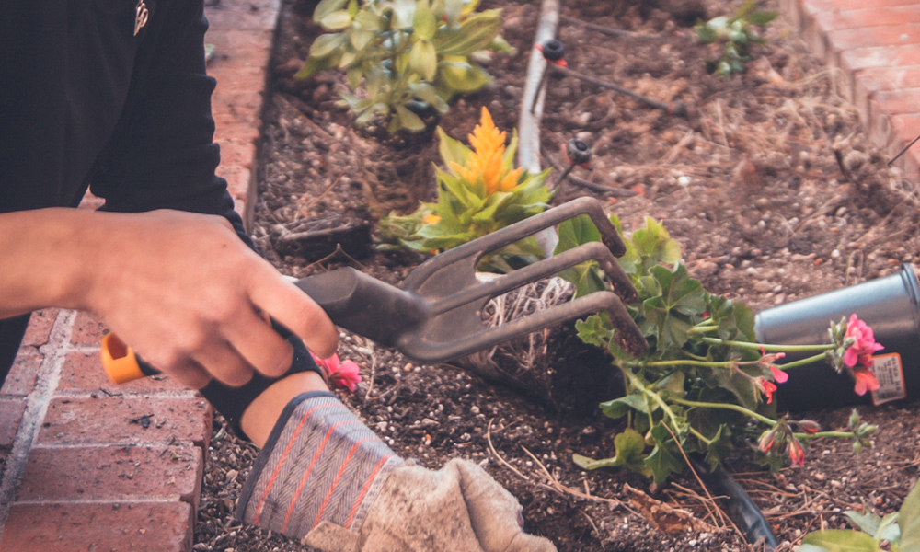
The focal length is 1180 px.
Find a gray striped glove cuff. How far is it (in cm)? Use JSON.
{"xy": [315, 469], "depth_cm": 61.7}
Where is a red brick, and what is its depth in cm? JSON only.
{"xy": [113, 474], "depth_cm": 68.6}
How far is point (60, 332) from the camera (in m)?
0.79
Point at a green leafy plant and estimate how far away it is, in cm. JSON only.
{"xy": [702, 366], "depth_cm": 70.4}
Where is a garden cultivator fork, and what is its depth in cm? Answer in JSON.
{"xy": [455, 297], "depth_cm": 59.1}
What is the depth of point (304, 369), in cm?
65.9
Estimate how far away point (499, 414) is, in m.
0.79
